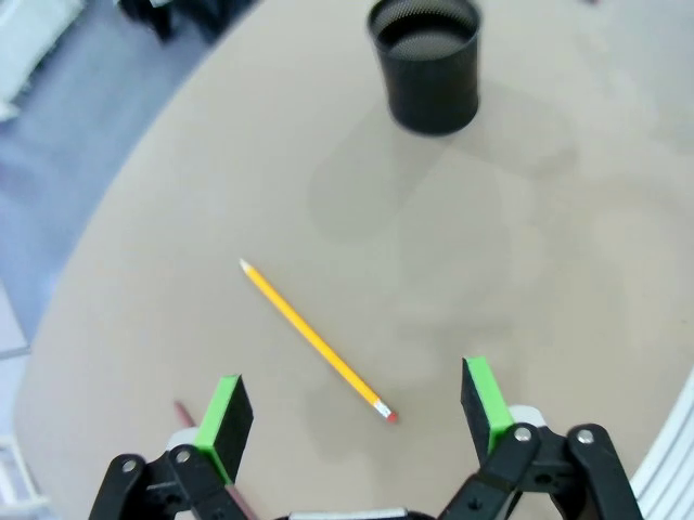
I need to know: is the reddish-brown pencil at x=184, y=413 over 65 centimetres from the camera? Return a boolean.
False
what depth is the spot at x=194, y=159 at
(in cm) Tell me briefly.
Depth: 38.5 centimetres.
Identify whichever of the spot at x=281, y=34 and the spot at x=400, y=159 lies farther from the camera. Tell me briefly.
The spot at x=281, y=34 lies farther out.
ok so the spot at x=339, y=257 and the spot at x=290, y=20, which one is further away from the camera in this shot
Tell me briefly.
My answer is the spot at x=290, y=20.
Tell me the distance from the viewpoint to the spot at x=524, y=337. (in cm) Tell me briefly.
The spot at x=524, y=337 sits about 26.8 centimetres away.
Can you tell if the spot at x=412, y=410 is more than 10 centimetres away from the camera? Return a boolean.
True
